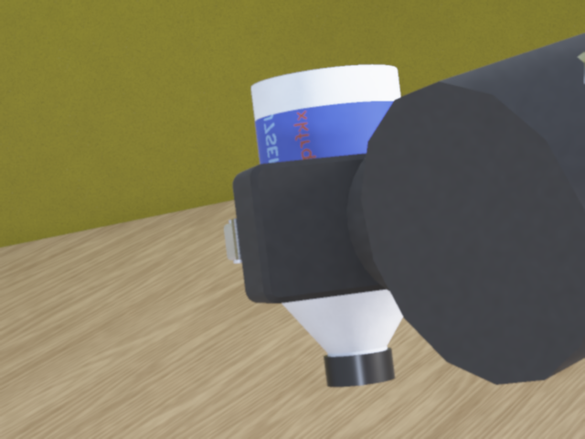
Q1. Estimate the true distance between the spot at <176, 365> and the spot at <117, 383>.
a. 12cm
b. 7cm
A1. a.

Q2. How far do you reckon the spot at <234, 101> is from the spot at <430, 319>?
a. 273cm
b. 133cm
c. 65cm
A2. a.

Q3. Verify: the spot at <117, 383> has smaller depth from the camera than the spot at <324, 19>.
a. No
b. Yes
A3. b.

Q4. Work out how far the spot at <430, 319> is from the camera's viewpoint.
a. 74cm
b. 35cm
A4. b.

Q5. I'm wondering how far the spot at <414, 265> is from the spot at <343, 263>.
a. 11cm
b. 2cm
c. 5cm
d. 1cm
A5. a.

